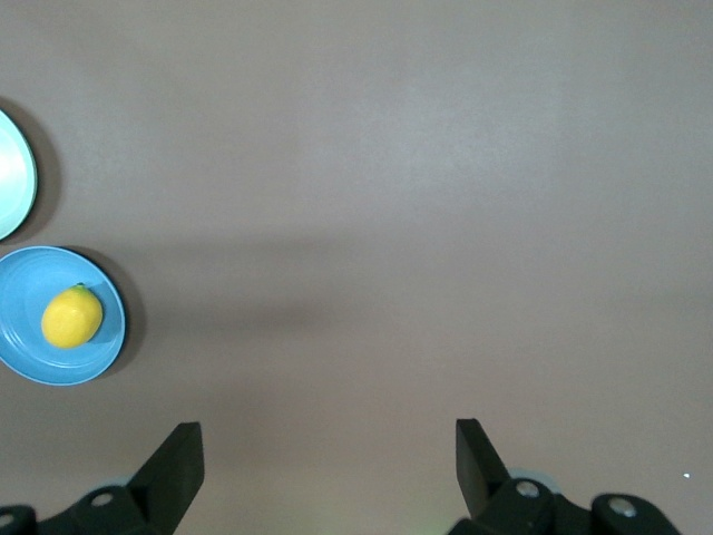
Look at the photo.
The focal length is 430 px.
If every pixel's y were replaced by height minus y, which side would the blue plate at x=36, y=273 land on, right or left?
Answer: left
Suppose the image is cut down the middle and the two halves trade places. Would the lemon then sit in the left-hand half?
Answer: no
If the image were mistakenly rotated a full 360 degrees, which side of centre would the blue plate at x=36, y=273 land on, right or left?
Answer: left
